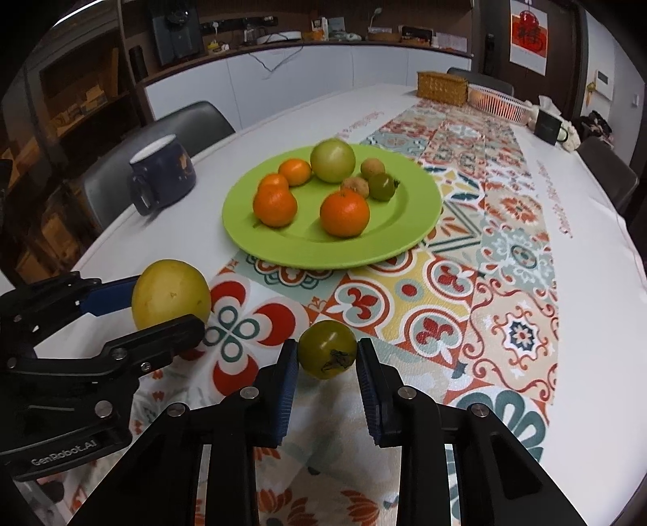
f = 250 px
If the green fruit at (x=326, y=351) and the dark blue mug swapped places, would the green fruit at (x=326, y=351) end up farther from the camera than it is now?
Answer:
yes
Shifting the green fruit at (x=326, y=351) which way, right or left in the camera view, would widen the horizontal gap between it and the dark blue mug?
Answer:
right
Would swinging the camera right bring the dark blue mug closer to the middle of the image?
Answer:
no
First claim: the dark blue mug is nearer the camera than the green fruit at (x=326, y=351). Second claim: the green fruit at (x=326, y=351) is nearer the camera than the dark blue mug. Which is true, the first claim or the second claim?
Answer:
the second claim
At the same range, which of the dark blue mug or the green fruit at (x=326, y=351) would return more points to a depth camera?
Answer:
the dark blue mug
